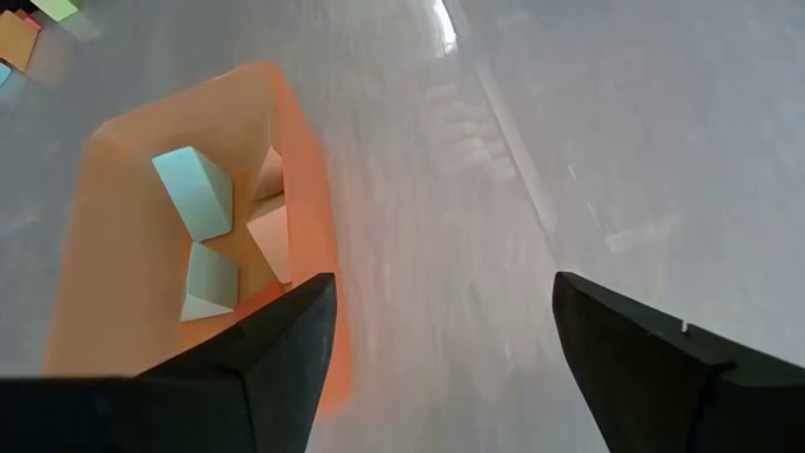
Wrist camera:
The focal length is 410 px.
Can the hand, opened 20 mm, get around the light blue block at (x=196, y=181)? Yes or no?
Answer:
No
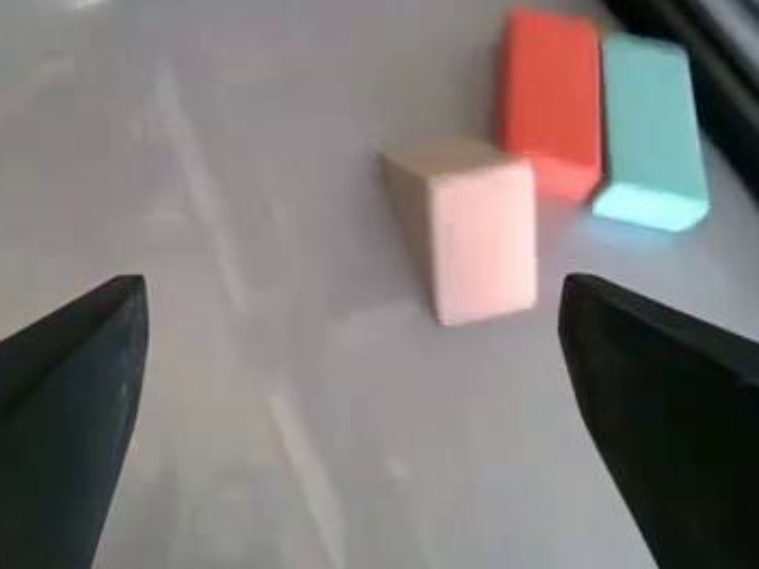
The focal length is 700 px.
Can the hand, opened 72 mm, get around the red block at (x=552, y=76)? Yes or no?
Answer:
Yes
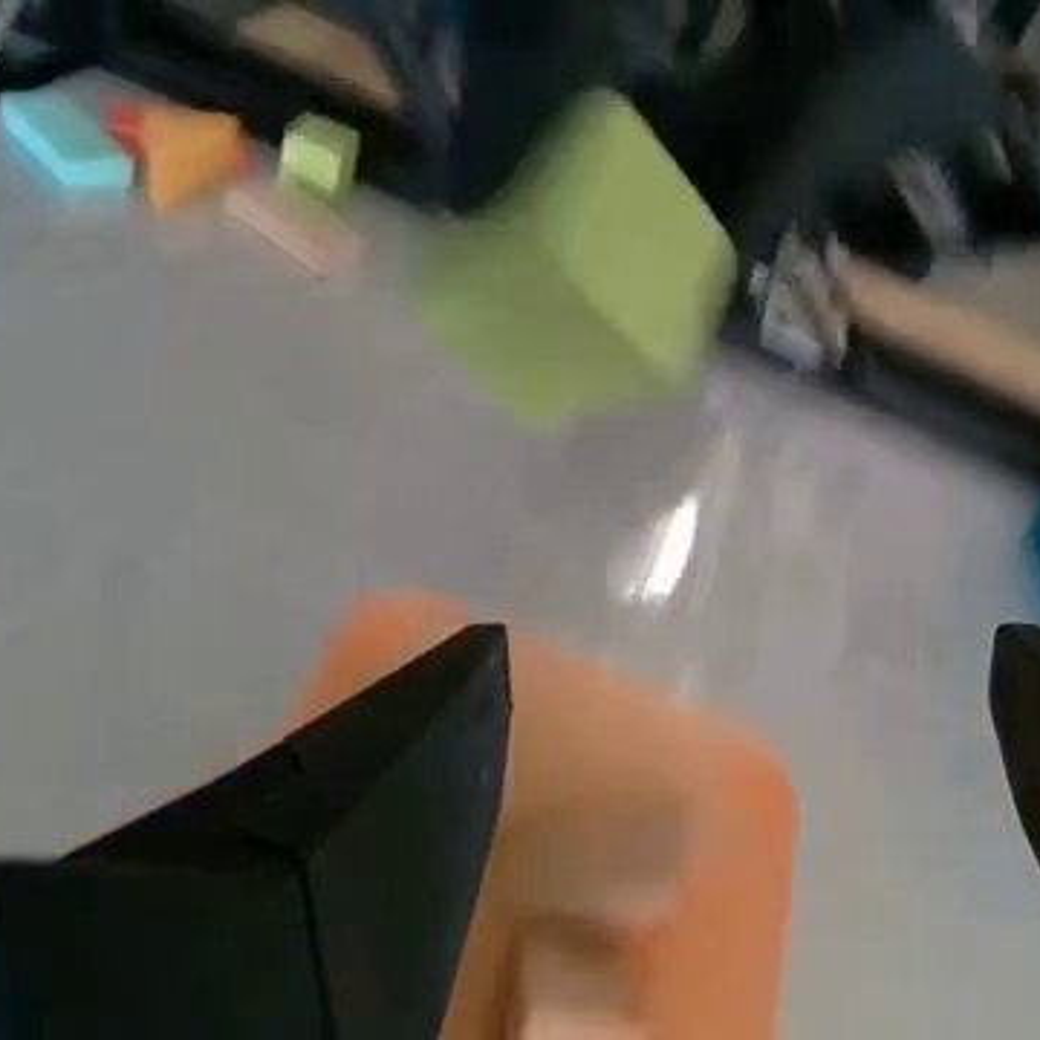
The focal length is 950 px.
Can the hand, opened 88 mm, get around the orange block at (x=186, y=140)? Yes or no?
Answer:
Yes
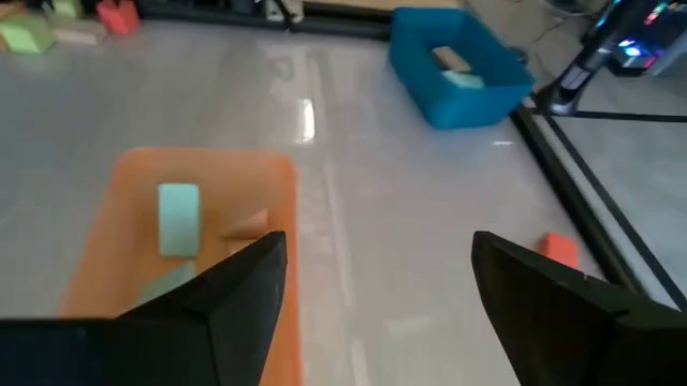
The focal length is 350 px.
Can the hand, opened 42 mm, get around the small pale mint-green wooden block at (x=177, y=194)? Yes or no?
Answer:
Yes
